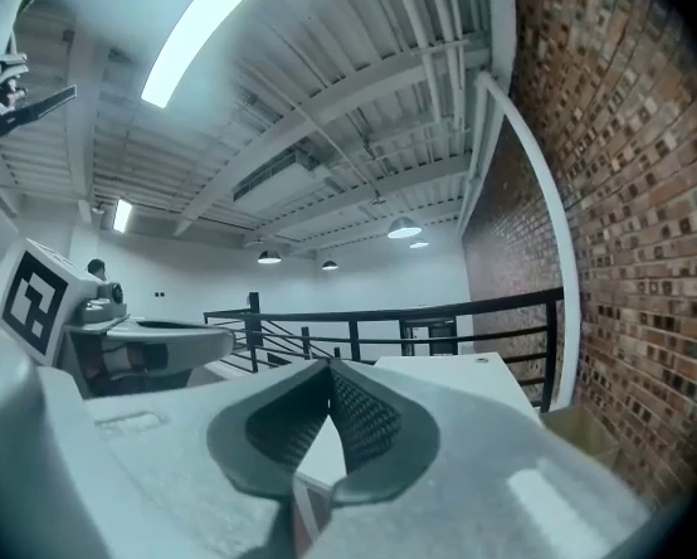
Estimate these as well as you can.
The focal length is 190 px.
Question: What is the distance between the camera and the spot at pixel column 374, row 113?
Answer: 1.67 meters

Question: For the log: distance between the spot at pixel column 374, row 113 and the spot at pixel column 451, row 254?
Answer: 5.20 meters

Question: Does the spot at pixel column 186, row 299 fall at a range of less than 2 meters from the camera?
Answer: No

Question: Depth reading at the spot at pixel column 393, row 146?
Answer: 2.22 meters

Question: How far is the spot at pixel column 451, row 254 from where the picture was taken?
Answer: 5.78 meters

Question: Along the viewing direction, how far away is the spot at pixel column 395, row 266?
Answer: 6.50 meters

